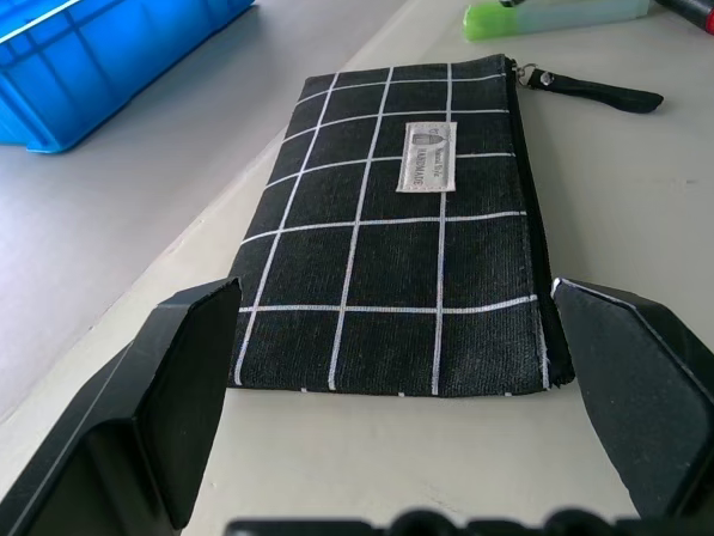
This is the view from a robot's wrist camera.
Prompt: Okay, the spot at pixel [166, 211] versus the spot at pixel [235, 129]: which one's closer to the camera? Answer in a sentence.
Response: Between the spot at pixel [166, 211] and the spot at pixel [235, 129], the lens is nearest to the spot at pixel [166, 211].

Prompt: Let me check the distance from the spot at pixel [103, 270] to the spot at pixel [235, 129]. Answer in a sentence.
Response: The straight-line distance between the spot at pixel [103, 270] and the spot at pixel [235, 129] is 5.5 in.

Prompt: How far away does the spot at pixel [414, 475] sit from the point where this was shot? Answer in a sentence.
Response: From the viewpoint of this photo, the spot at pixel [414, 475] is 5.8 in away.

